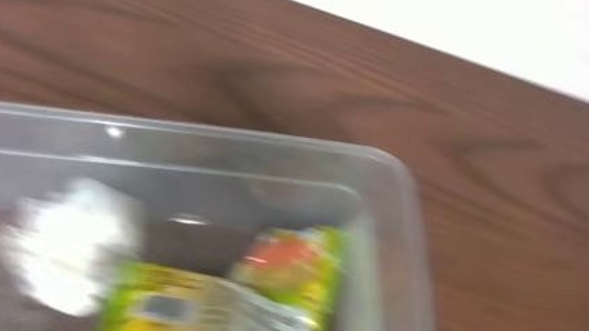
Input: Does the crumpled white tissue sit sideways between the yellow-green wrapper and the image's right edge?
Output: No.
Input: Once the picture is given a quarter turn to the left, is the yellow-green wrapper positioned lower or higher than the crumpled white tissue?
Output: Higher.
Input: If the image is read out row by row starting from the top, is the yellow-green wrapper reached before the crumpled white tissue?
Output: No.
